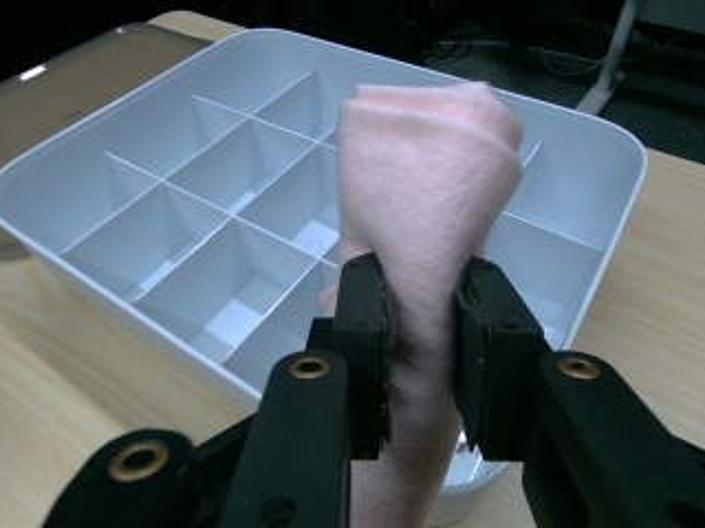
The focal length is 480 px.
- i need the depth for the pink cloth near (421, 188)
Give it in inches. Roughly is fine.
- 3 in
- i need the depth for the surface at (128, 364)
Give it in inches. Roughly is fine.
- 11 in
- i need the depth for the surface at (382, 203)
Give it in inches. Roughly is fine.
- 4 in
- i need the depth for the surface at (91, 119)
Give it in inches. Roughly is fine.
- 12 in
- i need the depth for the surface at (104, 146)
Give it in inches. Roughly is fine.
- 13 in
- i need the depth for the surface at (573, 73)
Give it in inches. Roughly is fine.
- 66 in
